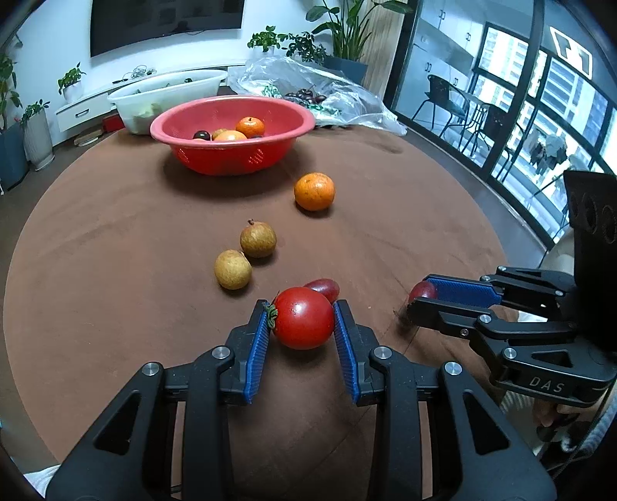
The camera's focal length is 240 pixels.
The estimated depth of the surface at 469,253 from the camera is 0.218 m.
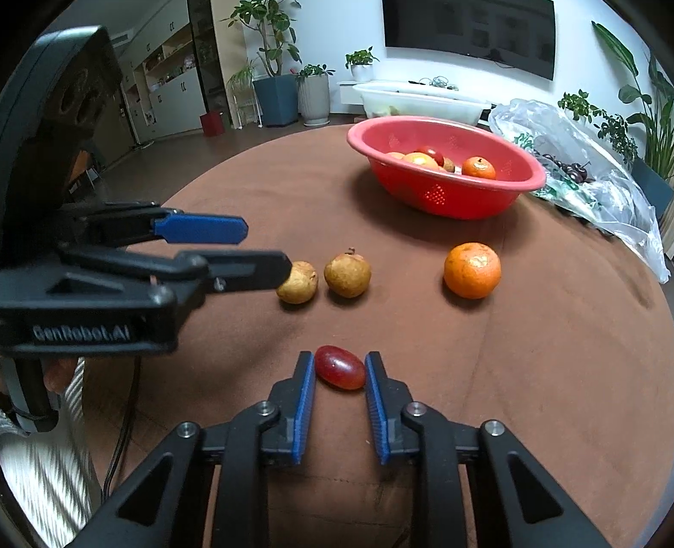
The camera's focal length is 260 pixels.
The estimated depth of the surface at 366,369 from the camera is 0.109 m.
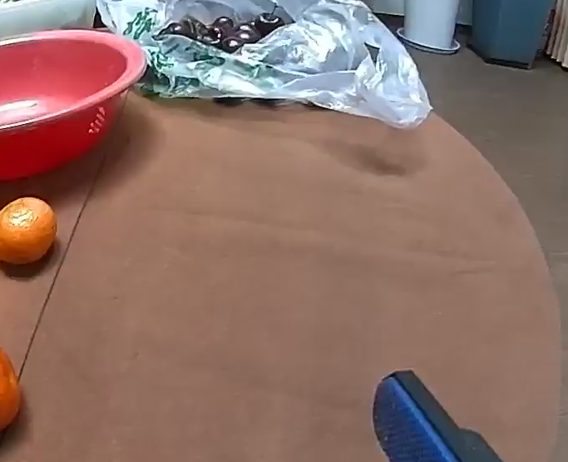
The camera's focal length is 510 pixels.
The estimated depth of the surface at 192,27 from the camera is 0.429 m.
